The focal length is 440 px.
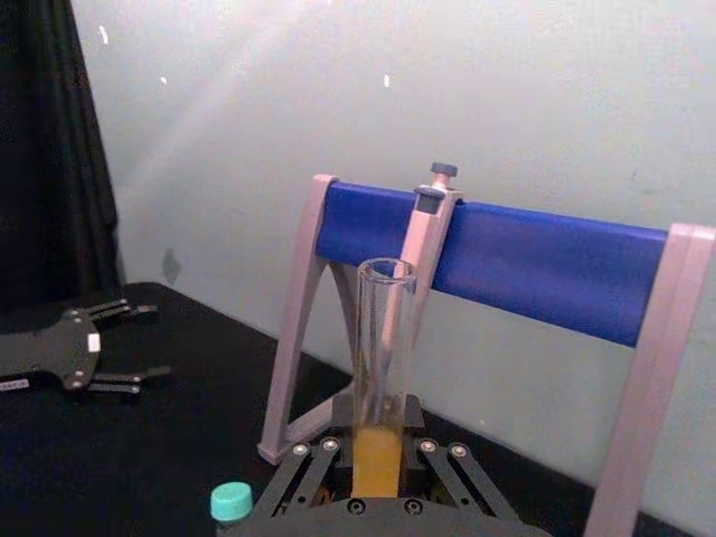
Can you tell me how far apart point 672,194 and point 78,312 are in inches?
19.56

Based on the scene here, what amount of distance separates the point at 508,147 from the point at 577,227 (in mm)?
154

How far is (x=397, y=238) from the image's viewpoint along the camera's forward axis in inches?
13.63

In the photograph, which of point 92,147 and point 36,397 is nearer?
point 36,397

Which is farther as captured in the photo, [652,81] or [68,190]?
[68,190]

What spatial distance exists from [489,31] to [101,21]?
0.740m

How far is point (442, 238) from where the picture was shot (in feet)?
1.017

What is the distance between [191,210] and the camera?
0.750 m

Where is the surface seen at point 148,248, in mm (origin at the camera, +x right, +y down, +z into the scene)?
(-417, -40, 884)

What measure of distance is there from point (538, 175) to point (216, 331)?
1.698ft

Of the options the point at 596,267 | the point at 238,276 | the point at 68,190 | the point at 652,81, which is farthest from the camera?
the point at 68,190

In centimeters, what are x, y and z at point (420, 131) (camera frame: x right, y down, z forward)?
(6.6, -14.0, 44.7)

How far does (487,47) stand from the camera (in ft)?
1.269

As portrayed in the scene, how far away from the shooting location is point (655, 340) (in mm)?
237

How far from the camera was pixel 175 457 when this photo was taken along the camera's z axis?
430 millimetres

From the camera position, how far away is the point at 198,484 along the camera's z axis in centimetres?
39.8

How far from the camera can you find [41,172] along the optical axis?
0.870 meters

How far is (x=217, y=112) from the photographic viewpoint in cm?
64.4

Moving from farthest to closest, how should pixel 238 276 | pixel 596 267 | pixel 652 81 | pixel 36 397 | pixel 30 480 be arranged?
pixel 238 276 → pixel 36 397 → pixel 30 480 → pixel 652 81 → pixel 596 267

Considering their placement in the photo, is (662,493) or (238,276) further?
(238,276)

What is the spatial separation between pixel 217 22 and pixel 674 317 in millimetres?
626

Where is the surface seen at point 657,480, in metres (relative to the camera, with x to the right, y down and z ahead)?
(0.259, 0.182, 0.374)

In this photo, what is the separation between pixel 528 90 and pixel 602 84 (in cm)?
5.7
